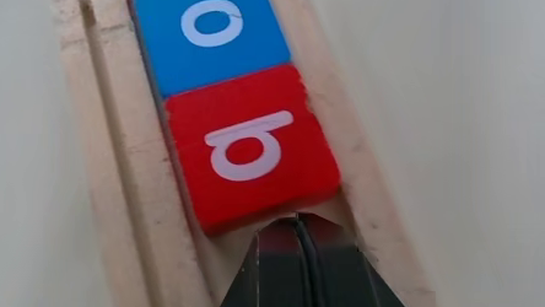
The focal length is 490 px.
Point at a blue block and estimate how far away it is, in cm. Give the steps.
Pixel: (209, 26)
Edges: (142, 47), (272, 8)
Size in the image = √((272 − 142)² + (47 − 8)²) = 136 px
Actual size ≈ 3.0 cm
Depth = focal length × actual size ÷ size in the image = 490 × 3.0 ÷ 136 = 10.8 cm
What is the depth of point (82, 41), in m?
0.11
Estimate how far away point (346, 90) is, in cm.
11.0
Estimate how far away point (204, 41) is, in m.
0.10
